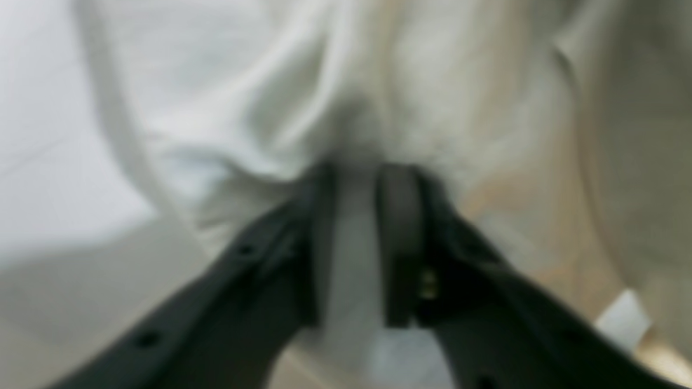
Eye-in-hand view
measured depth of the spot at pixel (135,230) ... 10.4cm.
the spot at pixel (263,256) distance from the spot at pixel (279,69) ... 5.7cm.
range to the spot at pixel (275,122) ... 11.2cm.
